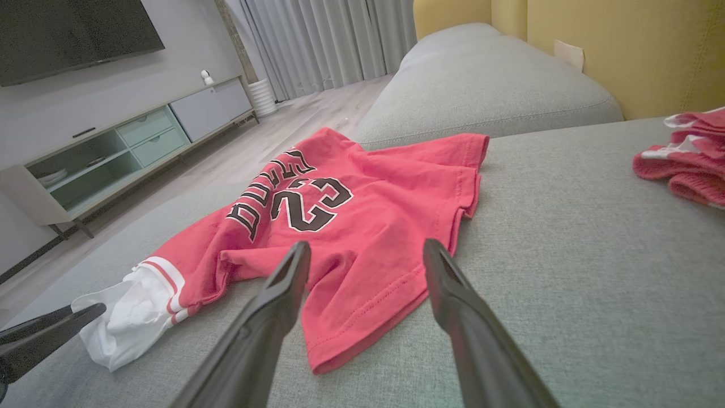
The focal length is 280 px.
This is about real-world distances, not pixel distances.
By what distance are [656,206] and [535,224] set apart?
8.6 centimetres

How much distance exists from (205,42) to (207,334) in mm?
3624

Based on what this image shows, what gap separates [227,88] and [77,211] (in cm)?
164.9

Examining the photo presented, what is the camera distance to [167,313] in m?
0.23

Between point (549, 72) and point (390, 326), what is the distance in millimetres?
742

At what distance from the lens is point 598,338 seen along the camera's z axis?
143 millimetres

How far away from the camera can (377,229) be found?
236 millimetres

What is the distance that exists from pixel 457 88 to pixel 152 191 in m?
2.23

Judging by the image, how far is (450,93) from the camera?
2.096 feet

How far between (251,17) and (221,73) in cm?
98.0

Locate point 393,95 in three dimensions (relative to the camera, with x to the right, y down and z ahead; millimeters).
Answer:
(89, -382, 806)

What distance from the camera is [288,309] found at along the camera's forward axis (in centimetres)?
8.3

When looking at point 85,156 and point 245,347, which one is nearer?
point 245,347

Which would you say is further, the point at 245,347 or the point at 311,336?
the point at 311,336

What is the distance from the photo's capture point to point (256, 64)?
3504 millimetres

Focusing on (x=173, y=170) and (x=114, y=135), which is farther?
(x=173, y=170)

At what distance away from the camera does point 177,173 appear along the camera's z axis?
2.26 metres

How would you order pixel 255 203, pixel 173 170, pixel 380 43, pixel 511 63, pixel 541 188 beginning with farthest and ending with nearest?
pixel 380 43, pixel 173 170, pixel 511 63, pixel 255 203, pixel 541 188

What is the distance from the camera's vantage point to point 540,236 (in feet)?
0.67

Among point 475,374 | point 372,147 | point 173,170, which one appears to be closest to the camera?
point 475,374

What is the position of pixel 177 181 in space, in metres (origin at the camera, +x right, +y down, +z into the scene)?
(-1.381, -0.342, 2.061)

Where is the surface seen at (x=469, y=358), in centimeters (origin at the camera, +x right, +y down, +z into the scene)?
(2.6, 3.2, 6.7)

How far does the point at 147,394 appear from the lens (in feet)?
0.65
